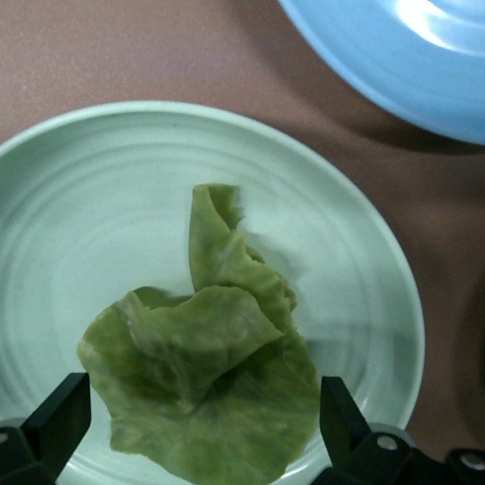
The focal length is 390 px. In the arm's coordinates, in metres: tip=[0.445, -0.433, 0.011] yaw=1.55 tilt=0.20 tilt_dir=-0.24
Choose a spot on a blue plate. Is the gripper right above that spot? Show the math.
Blue plate: pixel (460, 68)
Going straight down, the gripper lands at: (205, 394)
Offset right in the image ≈ 0.088 m
Offset up in the image ≈ 0.126 m
Image right, in the arm's axes = (cos(yaw), sin(yaw)) = (cos(1.55), sin(1.55)) = (0.021, 1.000)
Image up, in the arm's axes = (-sin(yaw), cos(yaw)) = (-1.000, 0.021)
Move = offset right × image right + offset up × image up = 0.088 × (0.021, 1.000) + 0.126 × (-1.000, 0.021) = (-0.124, 0.091) m
Goal = tip + move = (0.445, -0.433) + (-0.124, 0.091) = (0.321, -0.342) m
Length of the move = √((-0.124)² + 0.091²) = 0.154 m
Lined up (within 0.02 m)? 0.154 ≥ 0.02, so no
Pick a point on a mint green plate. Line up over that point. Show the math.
Mint green plate: pixel (69, 219)
Going straight down, the gripper lands at: (205, 394)
Offset right in the image ≈ -0.054 m
Offset up in the image ≈ 0.074 m
Image right, in the arm's axes = (cos(yaw), sin(yaw)) = (cos(1.55), sin(1.55)) = (0.021, 1.000)
Image up, in the arm's axes = (-sin(yaw), cos(yaw)) = (-1.000, 0.021)
Move = offset right × image right + offset up × image up = -0.054 × (0.021, 1.000) + 0.074 × (-1.000, 0.021) = (-0.075, -0.052) m
Goal = tip + move = (0.445, -0.433) + (-0.075, -0.052) = (0.370, -0.485) m
Length of the move = √((-0.075)² + (-0.052)²) = 0.091 m
Lined up before moving (within 0.02 m)? 0.091 ≥ 0.02, so no
